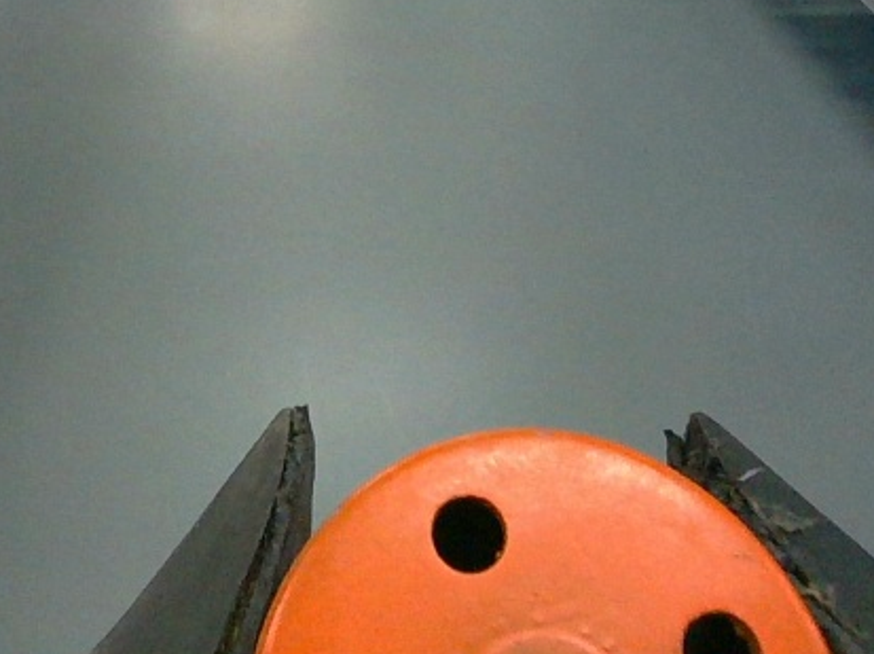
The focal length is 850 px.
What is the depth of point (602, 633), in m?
0.063
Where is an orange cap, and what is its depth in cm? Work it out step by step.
Location: (523, 568)
Edges: (293, 570), (781, 570)
Apparent size = 781 - 293 = 488 px
Physical size ~ 4.0 cm
Depth = focal length * physical size / apparent size = 850 * 4.0 / 488 = 7.0 cm
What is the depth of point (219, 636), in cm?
6.4
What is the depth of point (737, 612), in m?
0.065
